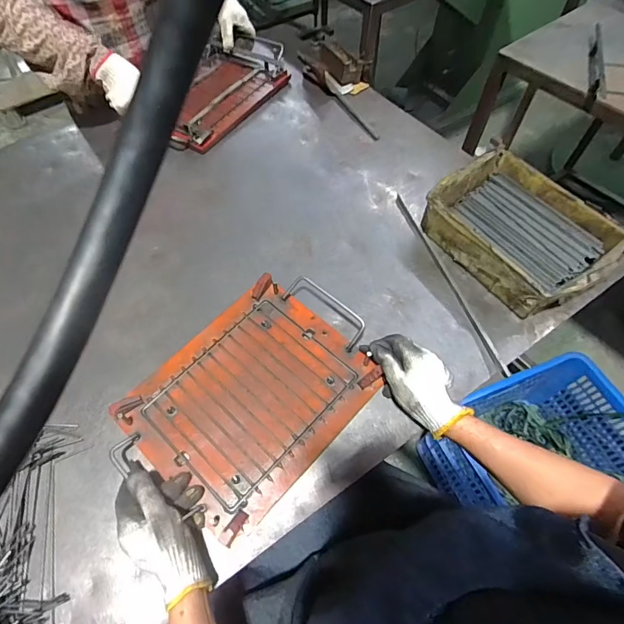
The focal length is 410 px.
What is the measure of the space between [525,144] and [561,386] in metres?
1.214

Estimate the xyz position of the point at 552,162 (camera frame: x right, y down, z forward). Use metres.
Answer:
(0.959, -0.597, 1.772)

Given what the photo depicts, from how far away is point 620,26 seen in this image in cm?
84.1

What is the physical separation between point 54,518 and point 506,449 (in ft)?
1.799

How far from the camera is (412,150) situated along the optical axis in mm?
838

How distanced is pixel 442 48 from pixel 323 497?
2082 millimetres

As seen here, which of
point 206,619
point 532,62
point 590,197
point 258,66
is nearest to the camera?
point 206,619

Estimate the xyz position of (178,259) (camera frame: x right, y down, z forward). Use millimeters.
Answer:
(-227, -86, 673)

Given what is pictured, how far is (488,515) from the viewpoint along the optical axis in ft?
1.119

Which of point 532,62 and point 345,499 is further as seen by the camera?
point 532,62

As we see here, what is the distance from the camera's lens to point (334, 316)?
634 millimetres

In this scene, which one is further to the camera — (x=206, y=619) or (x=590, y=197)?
(x=590, y=197)

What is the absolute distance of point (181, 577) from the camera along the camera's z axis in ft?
1.307

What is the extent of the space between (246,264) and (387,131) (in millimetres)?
419

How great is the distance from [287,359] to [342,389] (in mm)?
89

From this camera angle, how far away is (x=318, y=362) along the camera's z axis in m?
0.582

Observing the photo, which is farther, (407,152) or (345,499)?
(407,152)

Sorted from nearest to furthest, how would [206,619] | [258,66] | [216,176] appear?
[206,619] → [216,176] → [258,66]

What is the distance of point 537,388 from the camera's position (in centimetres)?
118.2

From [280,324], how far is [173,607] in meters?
0.367

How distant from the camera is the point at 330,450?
52.7 centimetres

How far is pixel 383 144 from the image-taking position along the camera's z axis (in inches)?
33.10

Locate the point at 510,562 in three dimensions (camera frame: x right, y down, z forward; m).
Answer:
(0.128, 0.165, 0.273)
